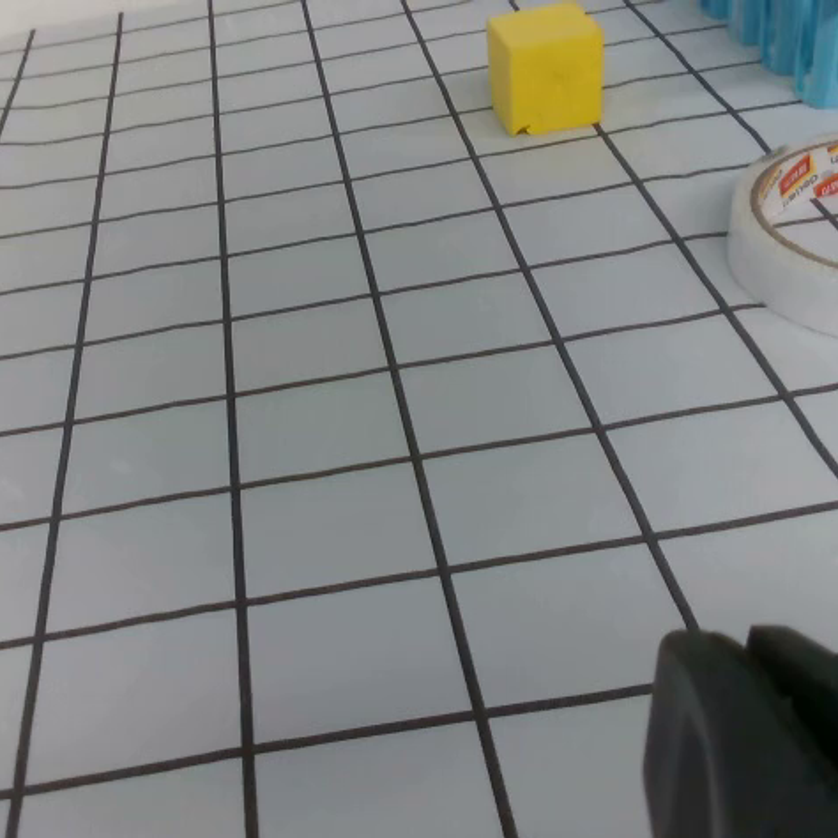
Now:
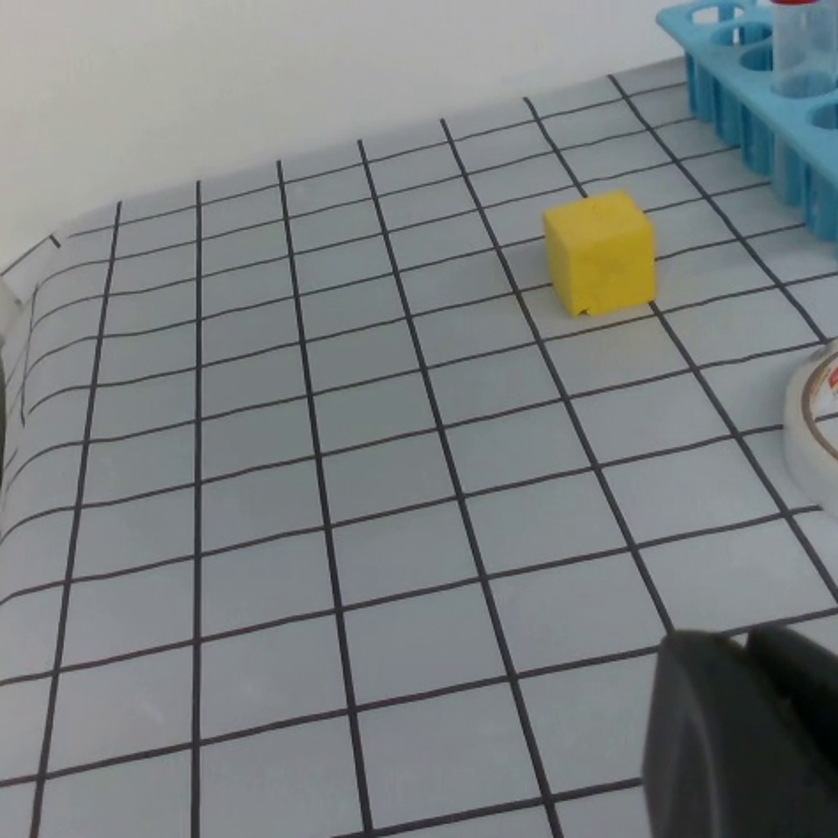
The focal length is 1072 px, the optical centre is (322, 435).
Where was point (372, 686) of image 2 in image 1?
[263, 466]
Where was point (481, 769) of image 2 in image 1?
[376, 542]
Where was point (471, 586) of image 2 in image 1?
[381, 375]
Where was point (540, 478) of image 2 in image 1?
[464, 279]
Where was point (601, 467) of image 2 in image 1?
[532, 270]
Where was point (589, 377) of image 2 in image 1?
[525, 191]
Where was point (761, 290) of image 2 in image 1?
[710, 115]
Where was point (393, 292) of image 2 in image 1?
[323, 116]
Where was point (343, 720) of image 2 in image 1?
[228, 497]
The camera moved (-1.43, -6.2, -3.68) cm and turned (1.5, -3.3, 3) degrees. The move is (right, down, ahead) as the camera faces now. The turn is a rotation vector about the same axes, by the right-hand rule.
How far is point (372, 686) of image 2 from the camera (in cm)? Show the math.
Match in image 1: (263, 466)
Lens distortion: small
Without the rotation = (263, 466) rotated by (-1.5, 3.3, -3) degrees = (327, 495)
Disparity in y = 495 - 686 = -191 px
Pixels from centre = 495 - 435 = 60 px
Depth = (focal length * move down - pixels from centre * move ahead) / disparity = (1072 * (-6.2) - 60 * (-3.68)) / (-191) = (-6646.4 - (-220.8)) / (-191) = -6425.6 / (-191) = 33.6 cm
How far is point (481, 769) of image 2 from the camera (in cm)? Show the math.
Match in image 1: (376, 542)
Lens distortion: small
Without the rotation = (376, 542) rotated by (-1.5, 3.3, -3) degrees = (445, 566)
Disparity in y = 566 - 769 = -203 px
Pixels from centre = 566 - 435 = 131 px
Depth = (focal length * move down - pixels from centre * move ahead) / disparity = (1072 * (-6.2) - 131 * (-3.68)) / (-203) = (-6646.4 - (-482.08)) / (-203) = -6164.32 / (-203) = 30.4 cm
